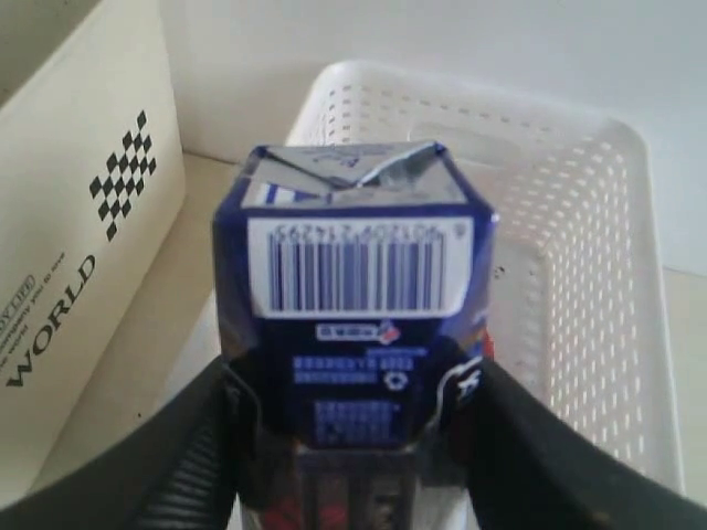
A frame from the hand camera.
Am I closer to the white basket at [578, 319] or to the blue carton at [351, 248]?
=> blue carton
